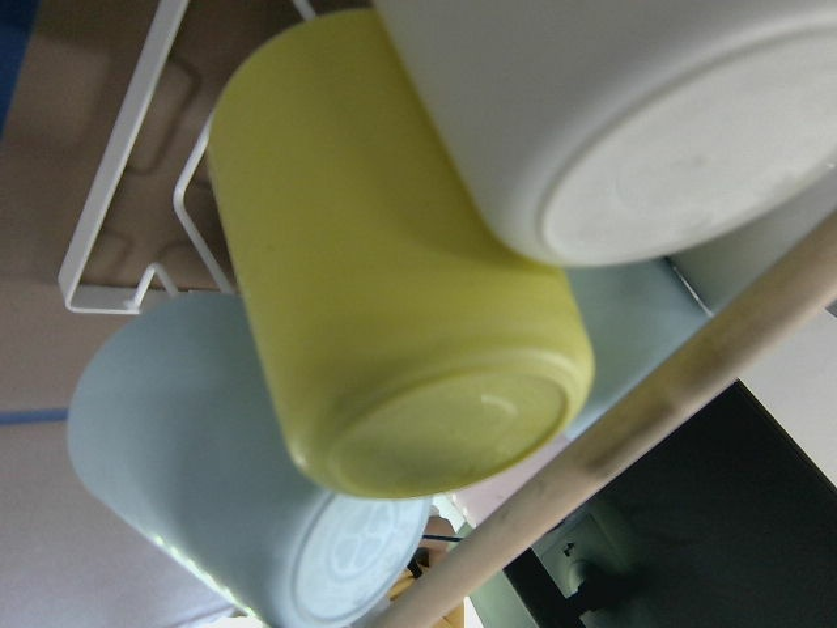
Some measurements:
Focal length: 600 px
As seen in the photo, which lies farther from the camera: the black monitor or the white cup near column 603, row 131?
the black monitor
